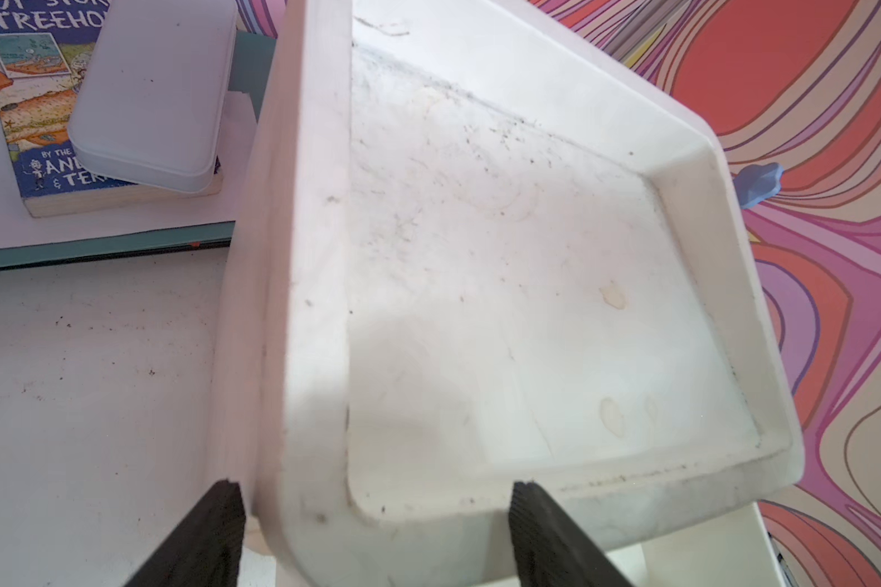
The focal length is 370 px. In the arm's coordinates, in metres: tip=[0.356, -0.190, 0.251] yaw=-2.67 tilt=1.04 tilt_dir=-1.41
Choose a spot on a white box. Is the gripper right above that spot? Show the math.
White box: pixel (154, 74)
Spot straight below the gripper: (387, 503)
Gap right in the image ≈ -0.127 m
Gap up in the image ≈ 0.276 m
Image right, in the arm's axes = (cos(yaw), sin(yaw)) = (cos(-2.67), sin(-2.67)) = (-0.891, -0.454)
Image up, in the arm's axes = (-sin(yaw), cos(yaw)) = (0.454, -0.891)
Move = gap right × image right + gap up × image up = -0.127 × (-0.891, -0.454) + 0.276 × (0.454, -0.891) = (0.238, -0.188) m
New position = tip + move = (0.356, -0.190) + (0.238, -0.188) = (0.594, -0.378) m
Distance to move = √(0.238² + (-0.188)²) = 0.303 m
Lined up (within 0.02 m)? 0.303 ≥ 0.02, so no
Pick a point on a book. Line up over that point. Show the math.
Book: pixel (26, 79)
Spot straight below the gripper: (387, 503)
Gap right in the image ≈ -0.205 m
Gap up in the image ≈ 0.260 m
Image right, in the arm's axes = (cos(yaw), sin(yaw)) = (cos(-2.67), sin(-2.67)) = (-0.891, -0.454)
Image up, in the arm's axes = (-sin(yaw), cos(yaw)) = (0.454, -0.891)
Move = gap right × image right + gap up × image up = -0.205 × (-0.891, -0.454) + 0.260 × (0.454, -0.891) = (0.301, -0.139) m
New position = tip + move = (0.356, -0.190) + (0.301, -0.139) = (0.657, -0.329) m
Distance to move = √(0.301² + (-0.139)²) = 0.332 m
Lined up to begin with (within 0.02 m)? 0.332 ≥ 0.02, so no
